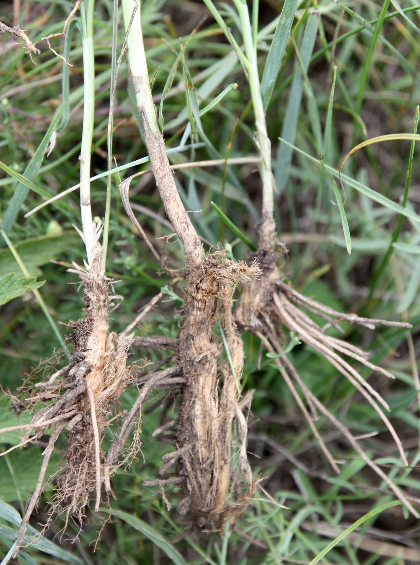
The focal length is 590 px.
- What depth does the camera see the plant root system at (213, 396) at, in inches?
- Somewhere near 6.1 in.
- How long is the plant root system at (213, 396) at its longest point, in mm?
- 72 mm.
